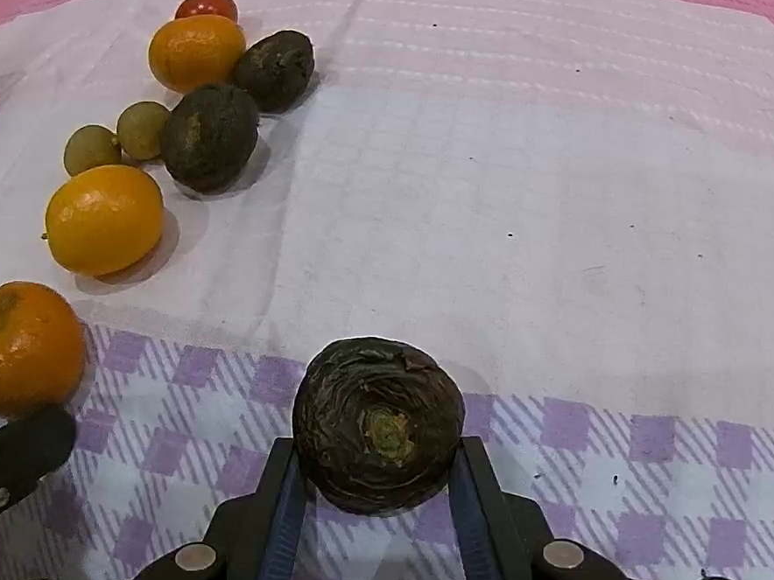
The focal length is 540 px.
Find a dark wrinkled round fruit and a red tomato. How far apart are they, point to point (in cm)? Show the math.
Dark wrinkled round fruit: at (376, 415), depth: about 11.0 cm
Red tomato: at (206, 1), depth: about 21.2 cm
Gap across the image: about 18.6 cm
Depth gap = 21.2 - 11.0 = 10.2 cm
Straight-line distance = sqrt(gap across the image^2 + depth gap^2) = sqrt(18.6^2 + 10.2^2) = 21.2 cm
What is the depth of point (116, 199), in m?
0.148
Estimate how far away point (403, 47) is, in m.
0.212
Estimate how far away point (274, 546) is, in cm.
8.6
